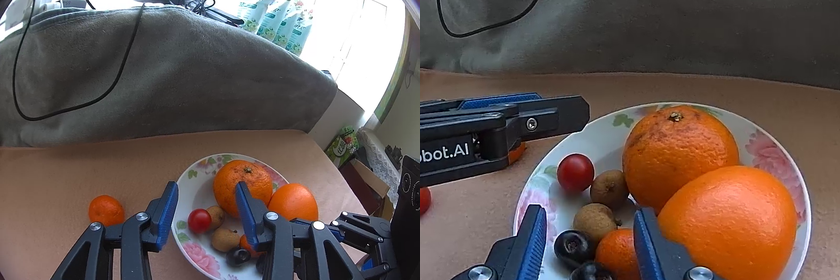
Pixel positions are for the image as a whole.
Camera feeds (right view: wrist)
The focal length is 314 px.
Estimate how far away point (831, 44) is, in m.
0.194
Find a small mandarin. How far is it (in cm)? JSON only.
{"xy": [619, 256], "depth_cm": 14.7}
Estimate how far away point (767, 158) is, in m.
0.179
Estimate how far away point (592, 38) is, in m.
0.282
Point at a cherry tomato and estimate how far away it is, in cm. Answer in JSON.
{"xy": [575, 172], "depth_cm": 19.8}
